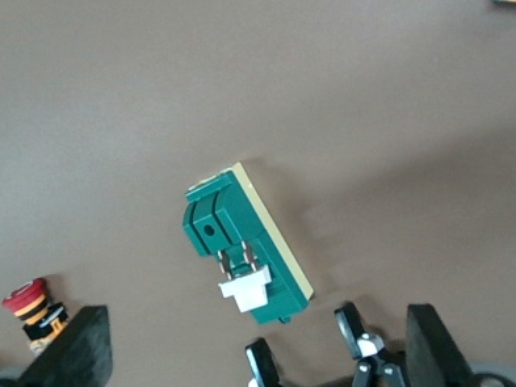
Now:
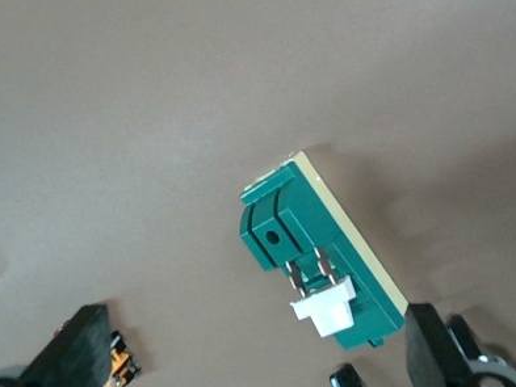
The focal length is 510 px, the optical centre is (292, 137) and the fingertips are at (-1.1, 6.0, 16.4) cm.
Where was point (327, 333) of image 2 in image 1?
[246, 310]
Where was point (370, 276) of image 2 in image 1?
[285, 266]
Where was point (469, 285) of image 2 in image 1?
[362, 278]
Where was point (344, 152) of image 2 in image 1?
[272, 166]
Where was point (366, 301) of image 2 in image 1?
[279, 286]
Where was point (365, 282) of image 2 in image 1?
[280, 271]
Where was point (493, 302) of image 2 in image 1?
[378, 292]
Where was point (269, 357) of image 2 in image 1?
[196, 329]
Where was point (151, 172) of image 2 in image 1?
[108, 167]
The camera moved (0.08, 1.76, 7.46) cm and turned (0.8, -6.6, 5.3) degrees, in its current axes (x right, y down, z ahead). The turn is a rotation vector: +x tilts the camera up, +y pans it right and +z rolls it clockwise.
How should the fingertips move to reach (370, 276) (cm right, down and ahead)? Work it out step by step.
In image 1: (285, 266)
Lens distortion: small
Corrected for the turn = (285, 266) rotated by (-0.8, 6.6, -5.3) degrees = (356, 272)
Parallax in x = 356 - 370 = -14 px
Pixels from centre = 356 - 292 = 64 px
Depth = (focal length * move right - pixels from centre * move ahead) / parallax = (510 * 0.08 - 64 * 7.46) / (-14) = (40.8 - 477.44) / (-14) = -436.64 / (-14) = 31.2 cm
Right of the camera = (x - centre x) * depth / focal length = (370 - 292) * 31.2 / 510 = 4.8 cm
Down from the camera = (y - centre y) * depth / focal length = (276 - 137) * 31.2 / 510 = 8.5 cm
Offset = (right, down, depth) - fingertips = (4.8, 8.5, 31.2) - (-1.1, 6.0, 16.4) = (5.9, 2.5, 14.8) cm
Between the fingers? no
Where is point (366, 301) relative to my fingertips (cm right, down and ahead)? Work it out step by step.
In image 1: (279, 286)
Lens distortion: small
Corrected for the turn = (279, 286) rotated by (-0.8, 6.6, -5.3) degrees = (352, 292)
Parallax in x = 352 - 366 = -14 px
Pixels from centre = 352 - 292 = 60 px
Depth = (focal length * move right - pixels from centre * move ahead) / parallax = (510 * 0.08 - 60 * 7.46) / (-14) = (40.8 - 447.6) / (-14) = -406.8 / (-14) = 29.1 cm
Right of the camera = (x - centre x) * depth / focal length = (366 - 292) * 29.1 / 510 = 4.2 cm
Down from the camera = (y - centre y) * depth / focal length = (301 - 137) * 29.1 / 510 = 9.4 cm
Offset = (right, down, depth) - fingertips = (4.2, 9.4, 29.1) - (-1.1, 6.0, 16.4) = (5.3, 3.4, 12.7) cm
Between the fingers? no
